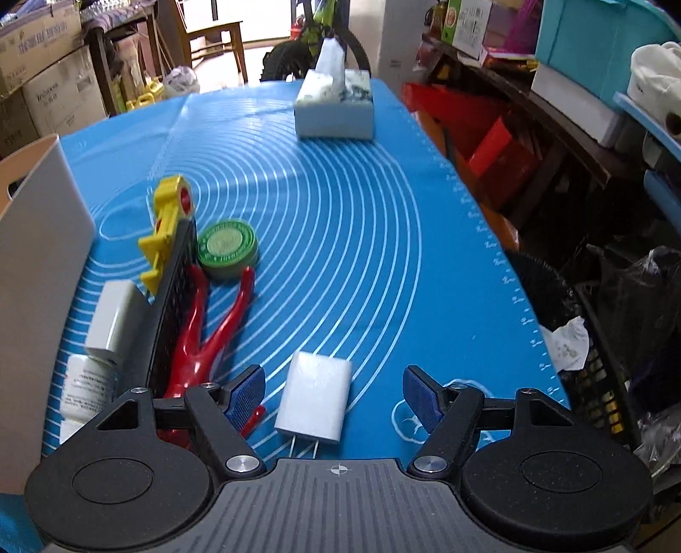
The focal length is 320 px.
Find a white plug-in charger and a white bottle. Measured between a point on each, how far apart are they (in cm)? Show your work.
White plug-in charger: pixel (315, 396), depth ~ 16.4 cm
White bottle: pixel (92, 383), depth ~ 14.8 cm
Difference across the image ~ 14.0 cm
Depth difference = 16.4 - 14.8 = 1.6 cm
Straight-line distance = sqrt(difference across the image**2 + depth difference**2) = sqrt(14.0**2 + 1.6**2) = 14.1 cm
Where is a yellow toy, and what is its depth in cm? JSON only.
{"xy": [168, 230], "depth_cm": 21.4}
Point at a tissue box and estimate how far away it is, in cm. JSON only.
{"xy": [336, 106], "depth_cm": 30.6}
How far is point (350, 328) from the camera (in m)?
0.211
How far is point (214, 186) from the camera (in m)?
0.290
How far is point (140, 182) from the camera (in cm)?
29.9
